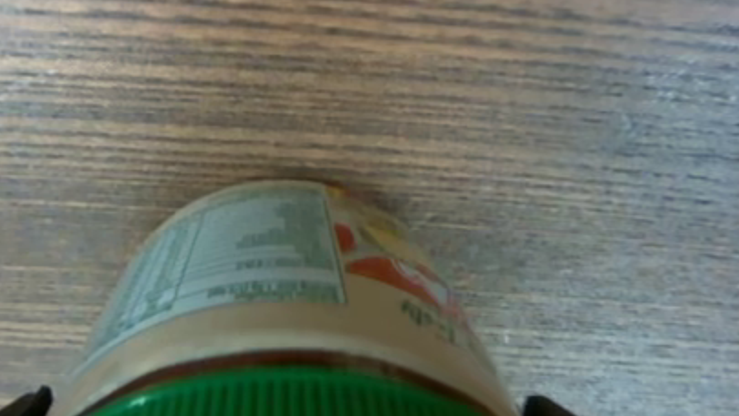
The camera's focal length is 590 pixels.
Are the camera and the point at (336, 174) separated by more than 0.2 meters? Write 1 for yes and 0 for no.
0
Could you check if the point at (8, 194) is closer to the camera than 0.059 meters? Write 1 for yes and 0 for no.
0
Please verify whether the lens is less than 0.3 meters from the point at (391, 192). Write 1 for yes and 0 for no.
1
